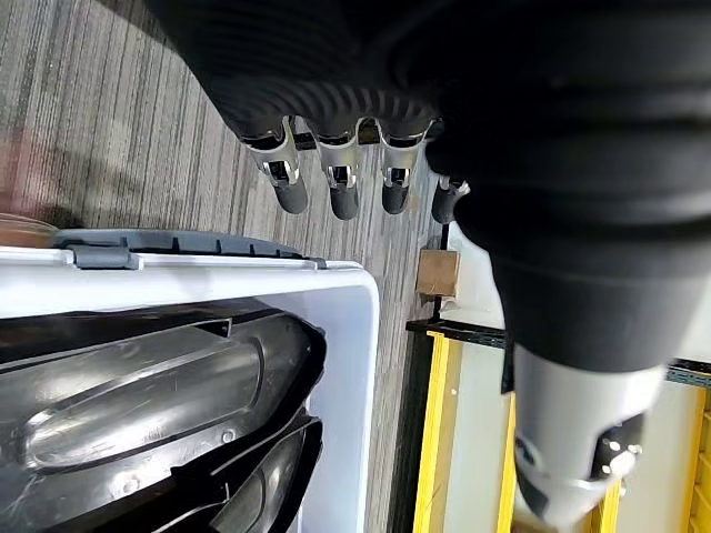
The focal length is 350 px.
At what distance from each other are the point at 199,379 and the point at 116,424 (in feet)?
0.182

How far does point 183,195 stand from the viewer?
2.010 feet

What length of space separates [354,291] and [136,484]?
229 millimetres

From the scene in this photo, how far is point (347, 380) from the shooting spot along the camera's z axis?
1.247ft

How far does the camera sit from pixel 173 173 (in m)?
0.597

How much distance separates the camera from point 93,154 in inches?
19.64

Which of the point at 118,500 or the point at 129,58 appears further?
the point at 129,58

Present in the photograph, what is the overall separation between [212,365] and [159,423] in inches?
1.95

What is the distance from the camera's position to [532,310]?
0.196 feet

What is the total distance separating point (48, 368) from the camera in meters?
0.183

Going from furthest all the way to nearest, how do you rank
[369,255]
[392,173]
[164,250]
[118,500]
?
[369,255]
[118,500]
[164,250]
[392,173]

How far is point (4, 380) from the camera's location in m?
0.169

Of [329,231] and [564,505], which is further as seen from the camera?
[329,231]

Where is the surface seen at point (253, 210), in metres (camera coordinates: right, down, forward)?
(-0.234, -0.162, 0.743)

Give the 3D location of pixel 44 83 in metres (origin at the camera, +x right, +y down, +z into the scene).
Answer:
(-0.414, -0.263, 0.446)

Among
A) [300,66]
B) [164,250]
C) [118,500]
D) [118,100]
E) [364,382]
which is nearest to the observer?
[300,66]

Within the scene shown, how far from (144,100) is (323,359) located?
51.7cm

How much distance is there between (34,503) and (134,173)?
19.56 inches

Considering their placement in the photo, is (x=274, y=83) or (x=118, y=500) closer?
(x=274, y=83)

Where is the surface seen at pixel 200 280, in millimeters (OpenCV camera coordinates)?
(-88, -3, 188)

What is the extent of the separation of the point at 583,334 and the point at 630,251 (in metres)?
0.015

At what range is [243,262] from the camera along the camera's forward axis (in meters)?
0.221

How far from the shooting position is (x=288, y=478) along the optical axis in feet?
1.155
